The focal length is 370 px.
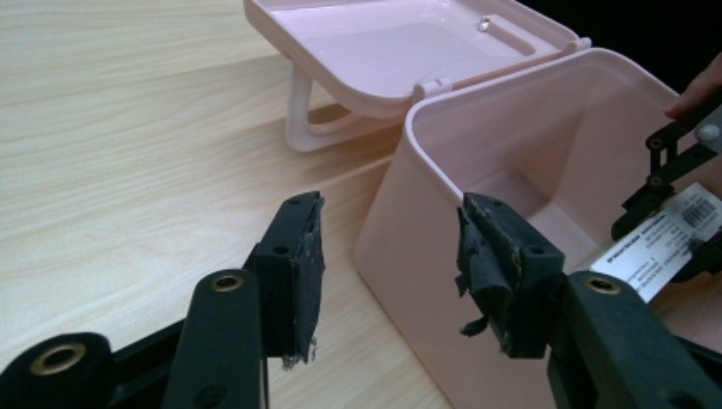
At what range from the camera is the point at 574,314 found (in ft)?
0.22

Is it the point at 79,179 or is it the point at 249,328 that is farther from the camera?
the point at 79,179

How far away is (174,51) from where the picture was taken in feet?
1.11

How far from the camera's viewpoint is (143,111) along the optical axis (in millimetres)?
290

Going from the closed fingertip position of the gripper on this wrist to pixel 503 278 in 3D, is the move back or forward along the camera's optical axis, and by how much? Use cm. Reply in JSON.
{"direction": "back", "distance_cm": 3.1}

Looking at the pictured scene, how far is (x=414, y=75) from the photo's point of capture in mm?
248

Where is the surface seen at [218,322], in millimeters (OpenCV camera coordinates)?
(-23, 20, 60)

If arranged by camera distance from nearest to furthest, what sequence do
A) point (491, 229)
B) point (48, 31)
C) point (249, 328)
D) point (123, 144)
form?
1. point (249, 328)
2. point (491, 229)
3. point (123, 144)
4. point (48, 31)

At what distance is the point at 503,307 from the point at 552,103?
0.812 feet

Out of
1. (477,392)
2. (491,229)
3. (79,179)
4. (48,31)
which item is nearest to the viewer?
(491,229)

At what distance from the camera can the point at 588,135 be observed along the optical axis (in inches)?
11.57

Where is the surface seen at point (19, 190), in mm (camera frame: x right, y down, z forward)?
(-214, -8, 230)

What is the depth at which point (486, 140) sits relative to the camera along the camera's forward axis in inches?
10.47

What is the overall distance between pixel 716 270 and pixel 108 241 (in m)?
0.36

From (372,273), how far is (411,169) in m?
0.09

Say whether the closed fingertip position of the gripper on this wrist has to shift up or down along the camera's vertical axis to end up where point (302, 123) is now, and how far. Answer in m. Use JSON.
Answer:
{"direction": "up", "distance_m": 0.063}

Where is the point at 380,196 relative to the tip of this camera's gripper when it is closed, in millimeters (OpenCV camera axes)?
(1, -10, 87)

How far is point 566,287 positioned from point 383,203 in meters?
0.13

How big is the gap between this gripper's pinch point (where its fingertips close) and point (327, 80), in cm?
11.0

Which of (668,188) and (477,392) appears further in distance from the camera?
(668,188)

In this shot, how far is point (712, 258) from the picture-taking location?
0.20 metres

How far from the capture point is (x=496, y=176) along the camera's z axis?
0.34 meters

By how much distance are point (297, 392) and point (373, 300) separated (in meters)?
0.07

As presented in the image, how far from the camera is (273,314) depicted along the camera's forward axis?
0.08 metres

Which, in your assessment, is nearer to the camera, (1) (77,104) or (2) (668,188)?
(2) (668,188)

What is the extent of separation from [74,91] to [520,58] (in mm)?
332

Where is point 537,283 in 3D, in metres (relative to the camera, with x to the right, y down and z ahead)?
(0.036, 0.016, 0.075)
